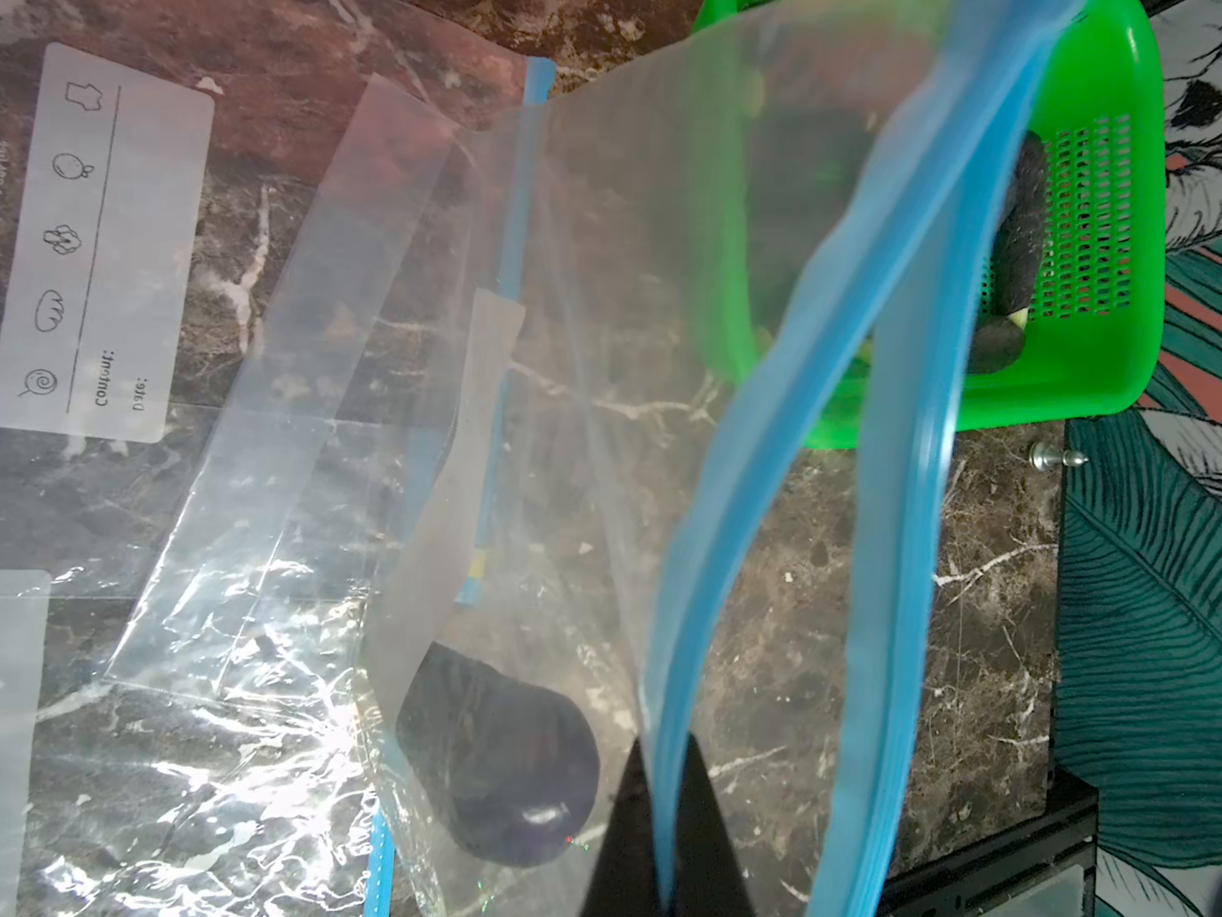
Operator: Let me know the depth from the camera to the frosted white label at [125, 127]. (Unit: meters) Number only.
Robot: 0.231
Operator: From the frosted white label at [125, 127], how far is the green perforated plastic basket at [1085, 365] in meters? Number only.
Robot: 0.568
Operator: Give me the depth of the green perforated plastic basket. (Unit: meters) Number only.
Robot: 0.424
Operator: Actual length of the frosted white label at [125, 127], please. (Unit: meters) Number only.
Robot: 0.139
